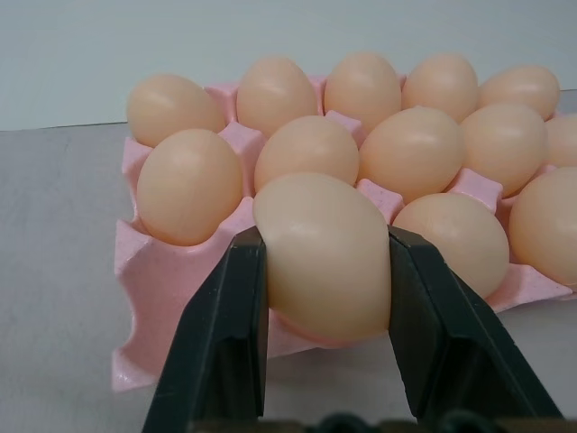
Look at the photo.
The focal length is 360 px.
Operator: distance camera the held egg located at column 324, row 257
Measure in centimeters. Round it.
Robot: Approximately 8 cm.
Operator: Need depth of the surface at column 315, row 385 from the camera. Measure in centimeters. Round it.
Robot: It's about 12 cm away.
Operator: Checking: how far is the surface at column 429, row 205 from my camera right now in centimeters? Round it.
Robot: Its depth is about 12 cm.
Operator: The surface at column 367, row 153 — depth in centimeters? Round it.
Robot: Somewhere near 15 cm.
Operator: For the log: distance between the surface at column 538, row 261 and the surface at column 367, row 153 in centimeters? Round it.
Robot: approx 7 cm
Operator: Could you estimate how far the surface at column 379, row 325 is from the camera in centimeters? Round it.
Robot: It's 9 cm away.
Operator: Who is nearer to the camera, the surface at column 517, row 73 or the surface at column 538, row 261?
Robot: The surface at column 538, row 261 is closer to the camera.
